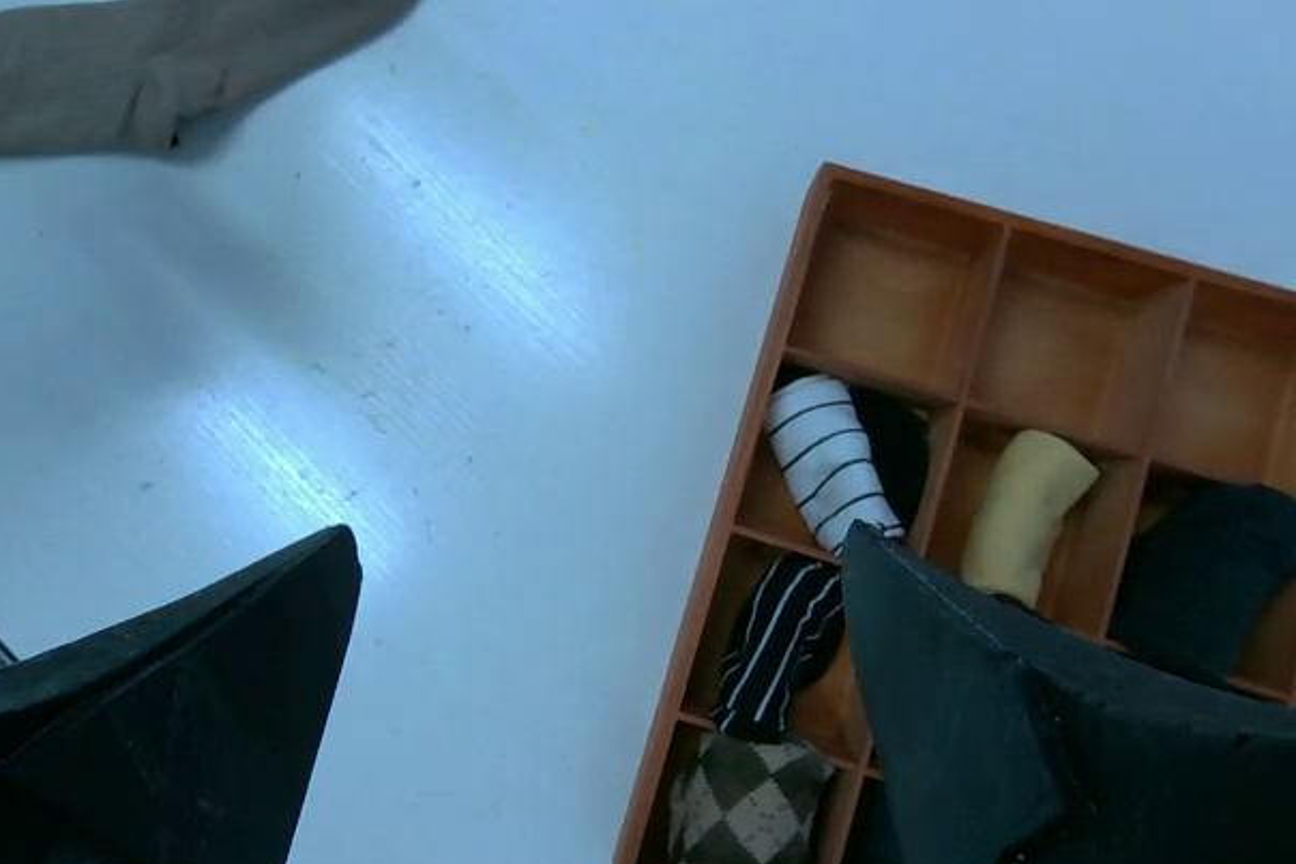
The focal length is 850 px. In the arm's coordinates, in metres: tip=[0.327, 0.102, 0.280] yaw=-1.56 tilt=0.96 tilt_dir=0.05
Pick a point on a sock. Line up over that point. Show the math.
Sock: pixel (1041, 477)
Going straight down, the gripper lands at: (649, 526)
Error right in the image ≈ 0.175 m
Error up in the image ≈ 0.023 m
Image right, in the arm's axes = (cos(yaw), sin(yaw)) = (cos(-1.56), sin(-1.56)) = (0.011, -1.000)
Image up, in the arm's axes = (-sin(yaw), cos(yaw)) = (1.000, 0.011)
Move = error right * image right + error up * image up = 0.175 * (0.011, -1.000) + 0.023 * (1.000, 0.011) = (0.025, -0.175) m
Target = tip + move = (0.327, 0.102) + (0.025, -0.175) = (0.352, -0.073) m
Distance to move = sqrt(0.025^2 + (-0.175)^2) = 0.177 m
Already lined up (within 0.02 m)? 0.177 >= 0.02, so no
